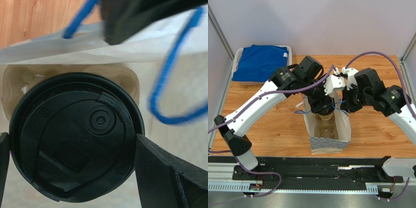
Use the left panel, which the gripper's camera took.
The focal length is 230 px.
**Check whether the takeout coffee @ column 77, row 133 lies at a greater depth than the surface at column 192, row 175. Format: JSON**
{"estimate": true}

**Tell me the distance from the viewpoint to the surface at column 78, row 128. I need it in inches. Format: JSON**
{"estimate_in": 5}

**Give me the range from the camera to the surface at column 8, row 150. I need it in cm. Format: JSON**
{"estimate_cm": 13}

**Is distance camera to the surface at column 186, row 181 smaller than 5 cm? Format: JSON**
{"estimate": false}

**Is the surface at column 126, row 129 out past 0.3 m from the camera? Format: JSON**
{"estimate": false}

